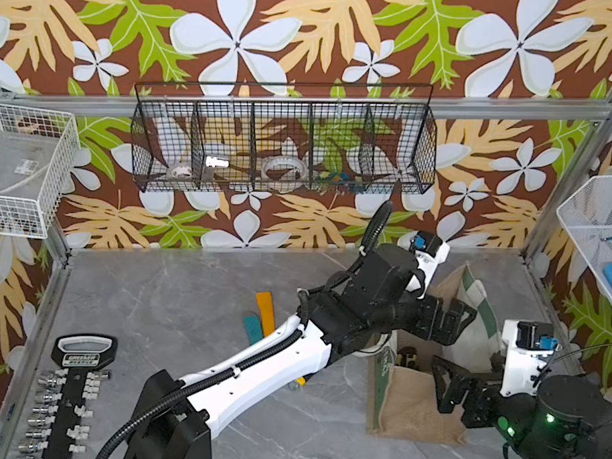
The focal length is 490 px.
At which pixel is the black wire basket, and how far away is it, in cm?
(323, 136), 97.9 cm
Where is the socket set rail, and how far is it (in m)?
(46, 453), 0.896 m
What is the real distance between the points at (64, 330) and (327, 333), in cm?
73.1
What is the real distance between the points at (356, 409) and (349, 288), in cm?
41.0
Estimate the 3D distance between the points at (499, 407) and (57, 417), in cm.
76.7
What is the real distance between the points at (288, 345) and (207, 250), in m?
0.753
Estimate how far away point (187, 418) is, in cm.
54.0
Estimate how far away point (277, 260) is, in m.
1.199
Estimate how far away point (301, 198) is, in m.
1.137
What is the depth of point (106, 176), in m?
1.090
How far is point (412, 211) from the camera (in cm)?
118.1
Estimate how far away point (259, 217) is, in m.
1.188
